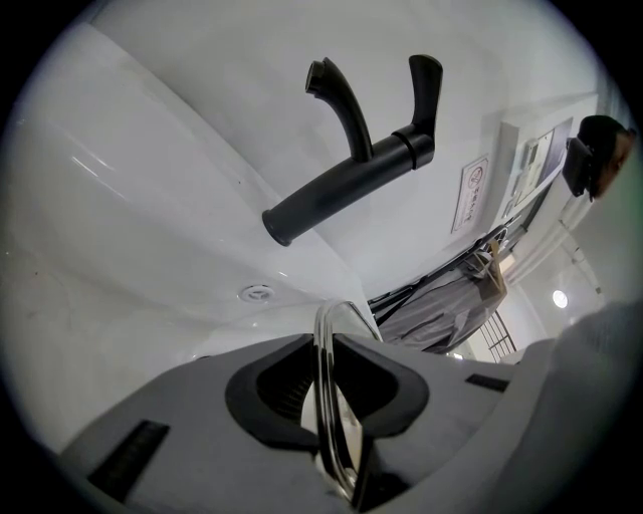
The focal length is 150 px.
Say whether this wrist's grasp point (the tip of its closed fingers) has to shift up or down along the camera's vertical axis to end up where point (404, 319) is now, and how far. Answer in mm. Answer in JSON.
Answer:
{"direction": "down", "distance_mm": 214}

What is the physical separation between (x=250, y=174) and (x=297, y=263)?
0.372 feet

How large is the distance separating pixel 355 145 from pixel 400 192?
19.8 centimetres

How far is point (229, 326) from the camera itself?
149 mm

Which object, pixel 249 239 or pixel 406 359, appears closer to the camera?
pixel 406 359

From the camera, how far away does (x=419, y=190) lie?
0.863ft

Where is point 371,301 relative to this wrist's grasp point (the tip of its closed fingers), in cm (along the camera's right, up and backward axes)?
(18.4, -12.8, -46.5)

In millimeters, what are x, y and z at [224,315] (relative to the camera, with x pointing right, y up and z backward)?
(-100, -60, -132)

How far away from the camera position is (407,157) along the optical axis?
10.7 centimetres

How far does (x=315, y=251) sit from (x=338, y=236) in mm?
94

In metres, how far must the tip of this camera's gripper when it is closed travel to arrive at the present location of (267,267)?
0.070

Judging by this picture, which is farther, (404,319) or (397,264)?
(404,319)

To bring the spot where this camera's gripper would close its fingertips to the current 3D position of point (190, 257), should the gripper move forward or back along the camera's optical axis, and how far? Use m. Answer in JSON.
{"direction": "back", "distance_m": 0.033}

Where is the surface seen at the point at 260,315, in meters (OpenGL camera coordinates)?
(-0.072, -0.069, -0.161)

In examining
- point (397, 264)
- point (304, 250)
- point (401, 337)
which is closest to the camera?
point (304, 250)

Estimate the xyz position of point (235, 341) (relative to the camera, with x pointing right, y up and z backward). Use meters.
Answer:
(-0.107, -0.105, -0.156)

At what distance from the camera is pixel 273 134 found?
0.143 metres

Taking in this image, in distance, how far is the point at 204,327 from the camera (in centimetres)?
12.4

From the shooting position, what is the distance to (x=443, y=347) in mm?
398

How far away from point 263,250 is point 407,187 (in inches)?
10.96

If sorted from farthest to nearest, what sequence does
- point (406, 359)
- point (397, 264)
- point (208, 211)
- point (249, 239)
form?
point (397, 264)
point (249, 239)
point (208, 211)
point (406, 359)

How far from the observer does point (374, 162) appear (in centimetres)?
11.2

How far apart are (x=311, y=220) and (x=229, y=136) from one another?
0.456ft

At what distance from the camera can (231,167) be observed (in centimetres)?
12.0

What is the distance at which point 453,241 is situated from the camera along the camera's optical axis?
1.501 ft

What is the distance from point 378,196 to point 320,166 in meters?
0.123
